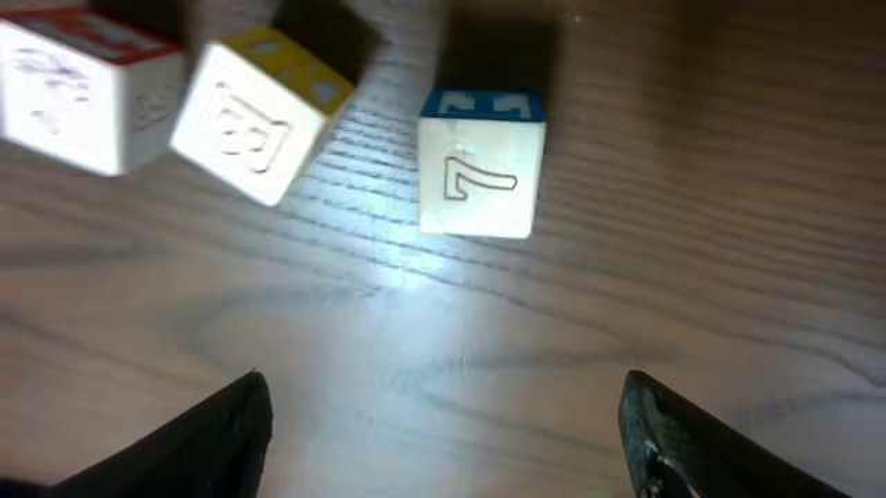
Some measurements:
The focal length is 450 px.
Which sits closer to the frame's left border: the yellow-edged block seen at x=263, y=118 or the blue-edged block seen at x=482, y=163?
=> the yellow-edged block
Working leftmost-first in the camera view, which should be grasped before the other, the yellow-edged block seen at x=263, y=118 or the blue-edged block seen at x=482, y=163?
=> the yellow-edged block
